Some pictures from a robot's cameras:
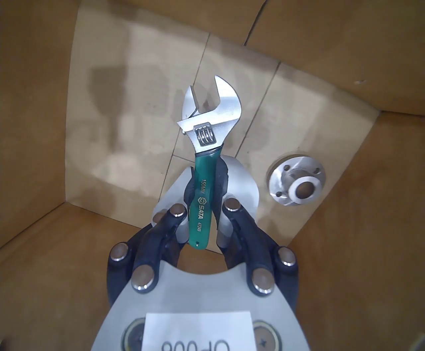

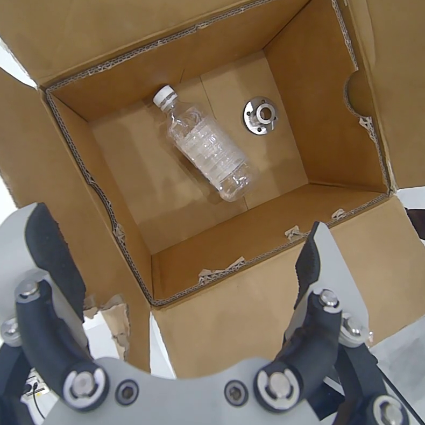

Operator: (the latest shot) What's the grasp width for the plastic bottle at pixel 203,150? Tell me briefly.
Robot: Around 6.4 cm across.
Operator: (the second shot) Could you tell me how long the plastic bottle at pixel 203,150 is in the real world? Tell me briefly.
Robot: Around 18.1 cm, longest side.
